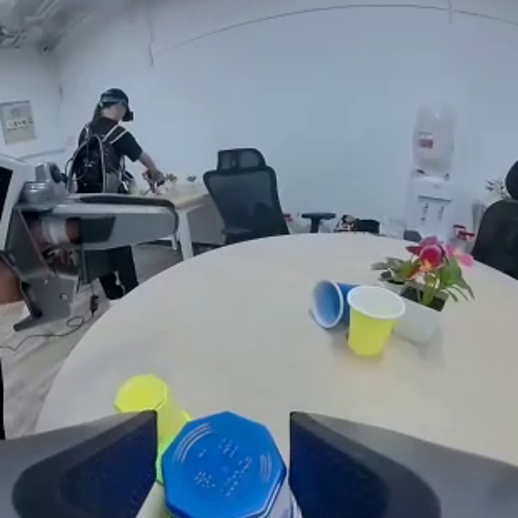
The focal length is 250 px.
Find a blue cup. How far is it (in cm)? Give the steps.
Location: (330, 310)
Edge pixels: (326, 329), (335, 283)
Span in the image = √((335 - 326)² + (329 - 283)²) = 47 px
Actual span ≈ 7.2 cm
Depth = focal length × actual span / span in the image = 250 × 7.2 / 47 = 38.3 cm
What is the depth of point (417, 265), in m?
0.286
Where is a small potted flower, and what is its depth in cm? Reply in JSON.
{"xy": [430, 280], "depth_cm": 27.6}
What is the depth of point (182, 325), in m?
0.418
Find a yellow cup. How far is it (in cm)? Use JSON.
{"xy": [373, 307], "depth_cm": 29.8}
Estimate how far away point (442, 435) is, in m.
0.195
